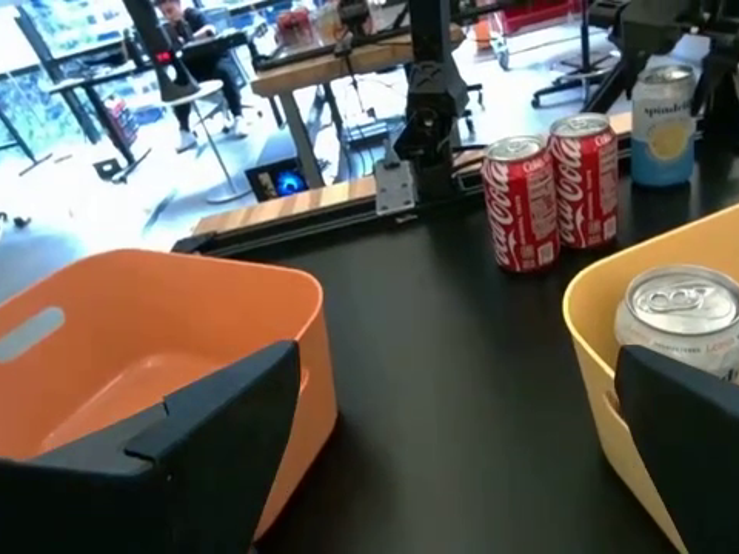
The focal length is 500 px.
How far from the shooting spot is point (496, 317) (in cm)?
49.3

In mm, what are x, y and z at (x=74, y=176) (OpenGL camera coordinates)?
(-2474, 851, -4435)

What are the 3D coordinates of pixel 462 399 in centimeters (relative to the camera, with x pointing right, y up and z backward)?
(8.0, -10.4, -41.7)

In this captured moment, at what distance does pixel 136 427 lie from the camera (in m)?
0.070

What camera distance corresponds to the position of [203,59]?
356.8cm

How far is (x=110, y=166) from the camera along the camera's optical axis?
13.778ft

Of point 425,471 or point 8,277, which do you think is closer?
point 425,471

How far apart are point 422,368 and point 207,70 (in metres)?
3.707

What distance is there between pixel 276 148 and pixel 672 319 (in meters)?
2.601

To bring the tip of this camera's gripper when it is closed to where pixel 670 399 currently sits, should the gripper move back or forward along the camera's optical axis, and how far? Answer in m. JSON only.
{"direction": "back", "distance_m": 0.026}

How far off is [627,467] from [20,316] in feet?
1.568

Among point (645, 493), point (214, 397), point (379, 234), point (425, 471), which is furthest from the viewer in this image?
point (379, 234)

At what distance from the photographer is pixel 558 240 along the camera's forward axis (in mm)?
541

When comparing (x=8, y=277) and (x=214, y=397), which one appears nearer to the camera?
(x=214, y=397)

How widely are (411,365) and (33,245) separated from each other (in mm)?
3891

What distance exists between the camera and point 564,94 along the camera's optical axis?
11.110 feet

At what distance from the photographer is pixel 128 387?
20.19 inches

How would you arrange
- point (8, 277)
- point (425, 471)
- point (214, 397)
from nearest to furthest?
point (214, 397)
point (425, 471)
point (8, 277)

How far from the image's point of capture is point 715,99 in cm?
62.9

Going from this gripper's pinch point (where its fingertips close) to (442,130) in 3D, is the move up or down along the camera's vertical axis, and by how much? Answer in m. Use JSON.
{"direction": "up", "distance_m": 0.196}

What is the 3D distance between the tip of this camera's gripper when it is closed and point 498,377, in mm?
338

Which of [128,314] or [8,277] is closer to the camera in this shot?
[128,314]

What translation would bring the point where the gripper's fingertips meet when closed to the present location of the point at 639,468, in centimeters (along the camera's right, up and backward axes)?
(13.4, -8.9, -16.0)

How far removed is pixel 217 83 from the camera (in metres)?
3.542

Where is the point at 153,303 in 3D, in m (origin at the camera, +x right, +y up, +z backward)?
(-0.215, -0.027, -0.520)

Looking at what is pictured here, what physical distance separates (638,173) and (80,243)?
11.522 ft

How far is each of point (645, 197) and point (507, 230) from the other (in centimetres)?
22.2
